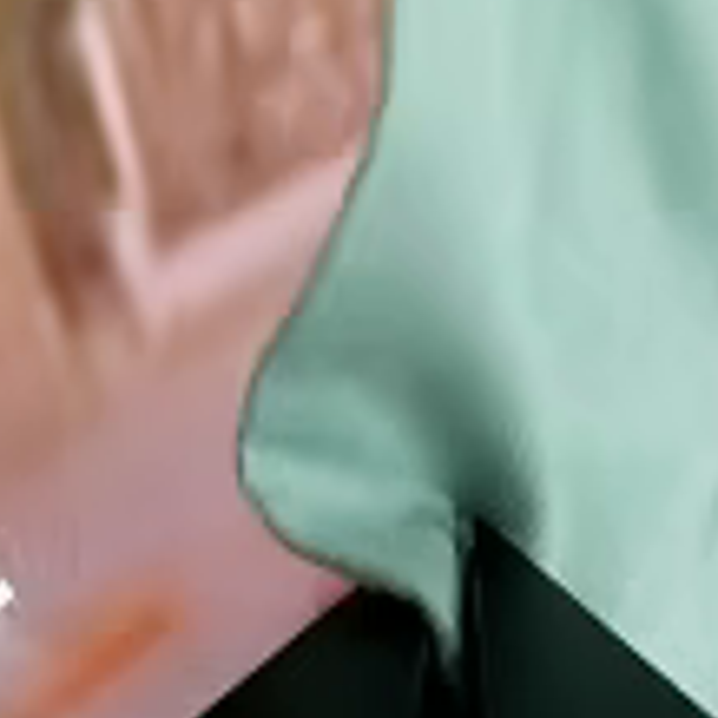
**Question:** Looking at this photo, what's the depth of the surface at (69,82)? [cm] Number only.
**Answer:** 16.5

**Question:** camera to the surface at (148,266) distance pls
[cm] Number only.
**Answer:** 18.3

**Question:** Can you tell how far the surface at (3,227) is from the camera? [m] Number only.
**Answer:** 0.167

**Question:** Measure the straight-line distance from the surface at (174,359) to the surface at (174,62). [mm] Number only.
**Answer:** 38

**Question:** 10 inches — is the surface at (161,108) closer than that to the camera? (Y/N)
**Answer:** Y

